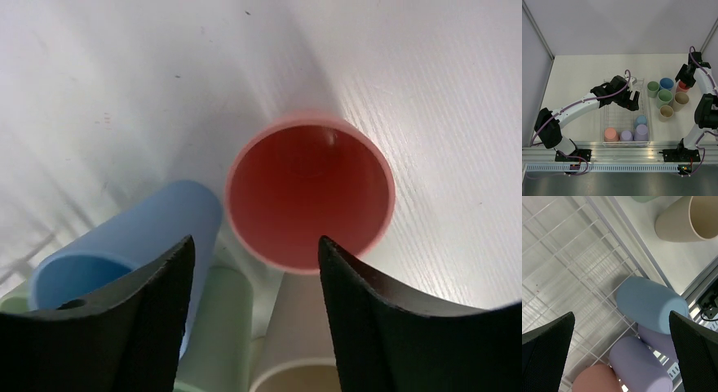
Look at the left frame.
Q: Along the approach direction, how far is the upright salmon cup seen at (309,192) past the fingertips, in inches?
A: 2.8 in.
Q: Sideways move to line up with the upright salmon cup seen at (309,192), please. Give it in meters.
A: For the upright salmon cup seen at (309,192): 0.038 m to the right.
